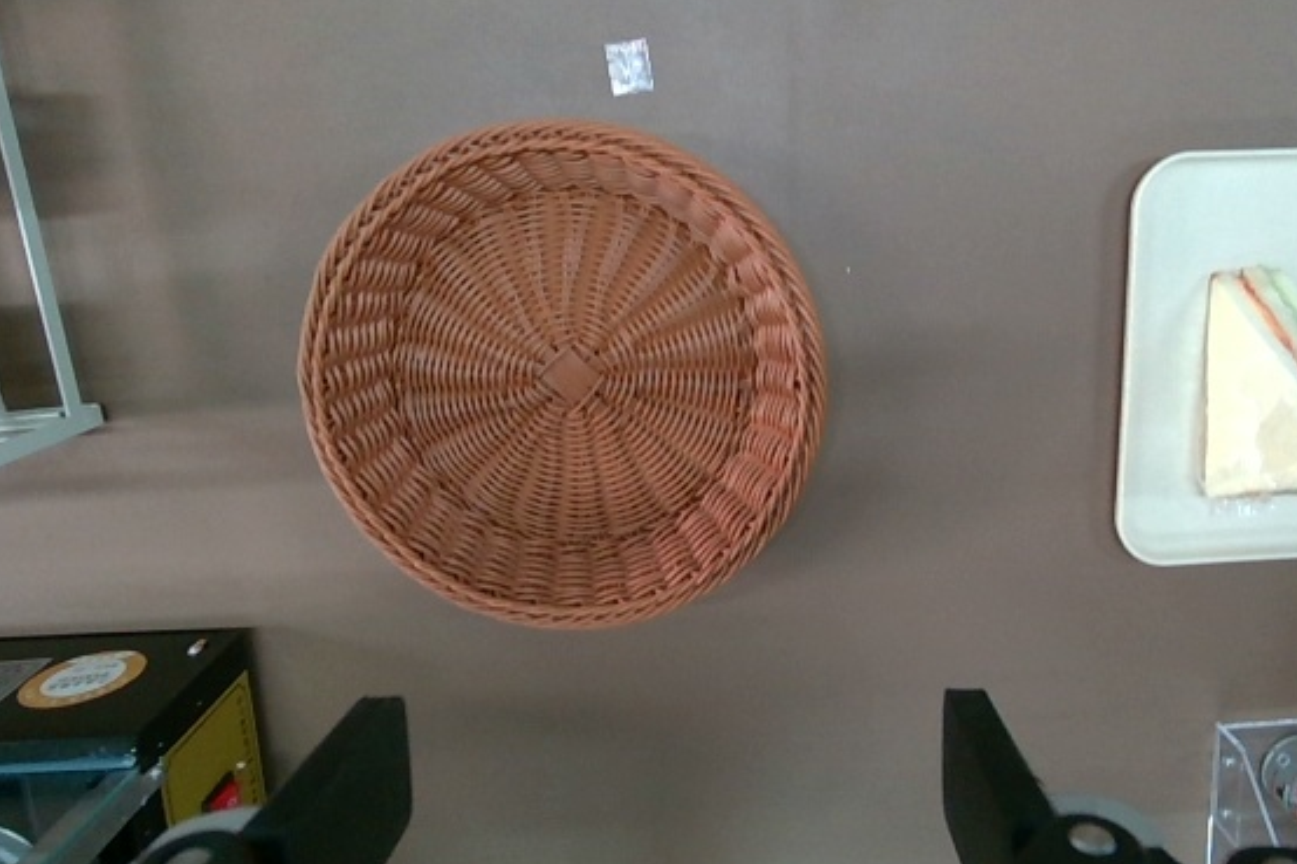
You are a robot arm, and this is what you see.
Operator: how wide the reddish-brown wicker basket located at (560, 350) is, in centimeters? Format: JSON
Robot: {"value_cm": 29.1}
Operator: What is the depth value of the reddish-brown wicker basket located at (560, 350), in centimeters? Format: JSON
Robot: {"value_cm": 54.5}
